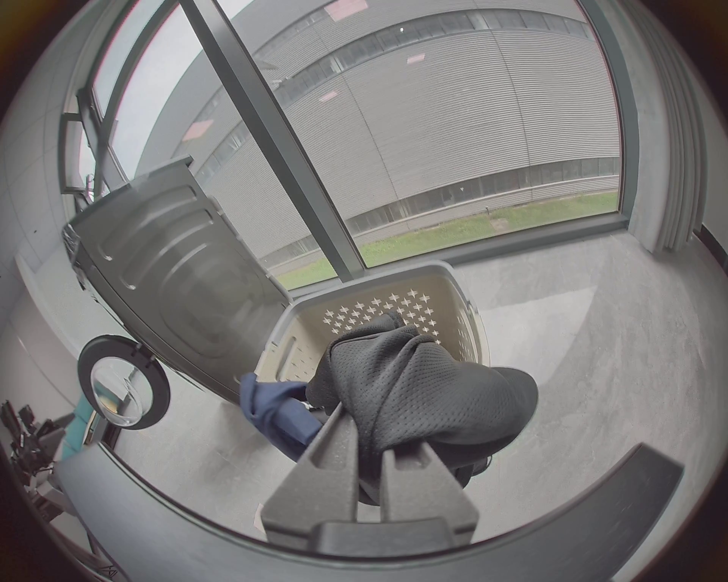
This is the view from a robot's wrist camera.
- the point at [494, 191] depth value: 66.6 centimetres
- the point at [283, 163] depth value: 59.5 centimetres
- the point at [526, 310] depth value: 53.1 centimetres
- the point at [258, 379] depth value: 32.4 centimetres
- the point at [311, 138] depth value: 65.3 centimetres
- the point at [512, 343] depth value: 48.7 centimetres
